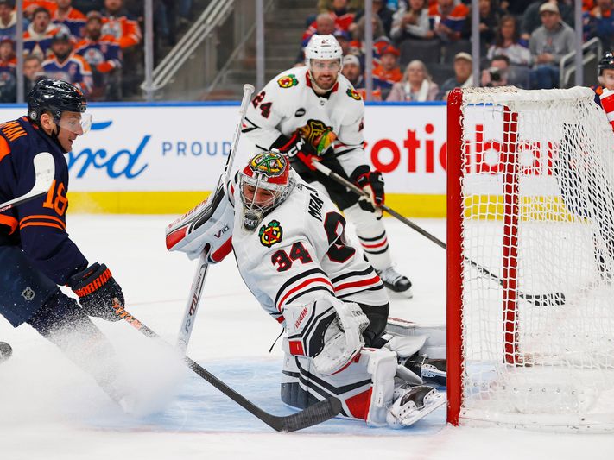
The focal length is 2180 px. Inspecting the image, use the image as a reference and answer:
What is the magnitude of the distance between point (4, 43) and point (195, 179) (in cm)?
178

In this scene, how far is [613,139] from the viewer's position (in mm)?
6740

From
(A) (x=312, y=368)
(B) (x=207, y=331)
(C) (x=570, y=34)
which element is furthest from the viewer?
(C) (x=570, y=34)

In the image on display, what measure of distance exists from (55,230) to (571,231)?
1.60m

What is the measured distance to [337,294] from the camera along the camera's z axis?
6262mm

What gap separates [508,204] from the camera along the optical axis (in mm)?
6224

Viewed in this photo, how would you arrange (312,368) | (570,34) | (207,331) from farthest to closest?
(570,34), (207,331), (312,368)

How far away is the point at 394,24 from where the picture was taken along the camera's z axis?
1499cm

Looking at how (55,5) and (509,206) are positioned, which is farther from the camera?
(55,5)

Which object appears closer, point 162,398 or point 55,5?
point 162,398

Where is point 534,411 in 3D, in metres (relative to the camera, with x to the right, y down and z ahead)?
(0.62, 0.50, 5.97)

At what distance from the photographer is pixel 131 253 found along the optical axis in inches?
487

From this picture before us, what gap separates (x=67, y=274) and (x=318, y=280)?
0.77 meters

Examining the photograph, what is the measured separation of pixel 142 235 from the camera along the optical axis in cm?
1369

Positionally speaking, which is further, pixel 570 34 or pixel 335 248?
pixel 570 34

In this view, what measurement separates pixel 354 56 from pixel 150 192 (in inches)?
69.6

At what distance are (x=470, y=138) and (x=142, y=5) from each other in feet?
13.0

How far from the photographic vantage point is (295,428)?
5883 millimetres

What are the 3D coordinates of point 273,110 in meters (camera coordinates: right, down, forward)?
(-0.15, -0.54, 9.82)

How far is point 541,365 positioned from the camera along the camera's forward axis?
20.2 feet

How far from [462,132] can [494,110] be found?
0.34 metres

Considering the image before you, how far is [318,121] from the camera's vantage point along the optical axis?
9899 millimetres

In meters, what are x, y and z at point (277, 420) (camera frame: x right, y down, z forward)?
(-0.08, 0.52, 5.91)
